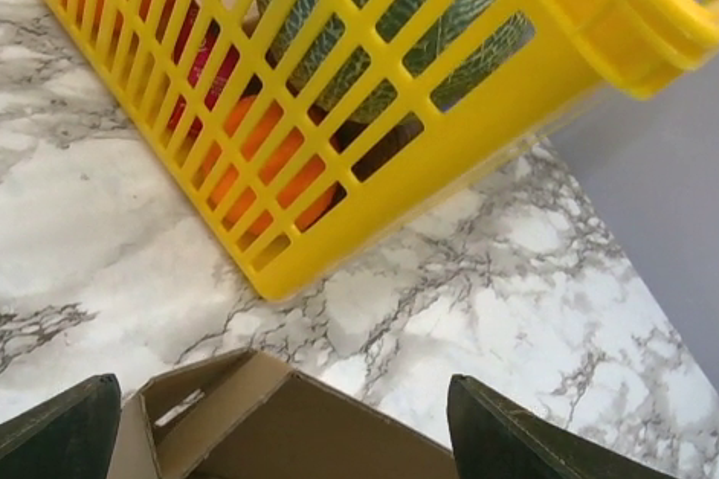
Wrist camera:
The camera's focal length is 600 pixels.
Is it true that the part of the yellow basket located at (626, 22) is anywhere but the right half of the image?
No.
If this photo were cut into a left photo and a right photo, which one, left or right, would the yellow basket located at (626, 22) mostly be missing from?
Left.
